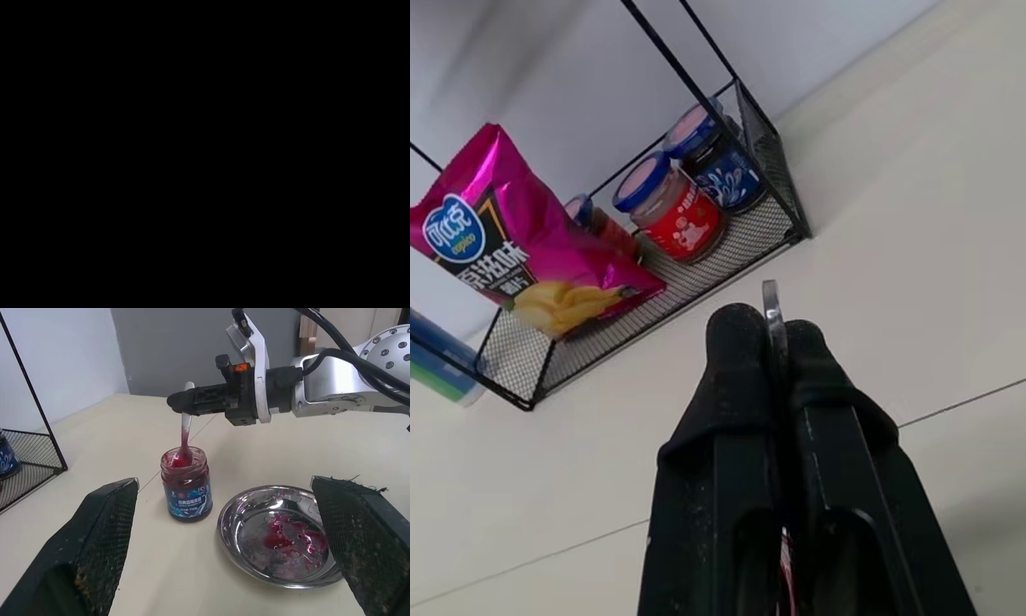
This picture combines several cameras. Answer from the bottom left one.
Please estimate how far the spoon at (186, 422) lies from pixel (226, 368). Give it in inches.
2.9 inches
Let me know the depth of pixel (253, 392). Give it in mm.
244 millimeters
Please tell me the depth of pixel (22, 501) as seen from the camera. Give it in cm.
37.8 centimeters
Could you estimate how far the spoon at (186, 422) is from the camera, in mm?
277 millimeters
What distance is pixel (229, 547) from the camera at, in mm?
250 millimeters
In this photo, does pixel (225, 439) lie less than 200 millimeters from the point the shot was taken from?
nope
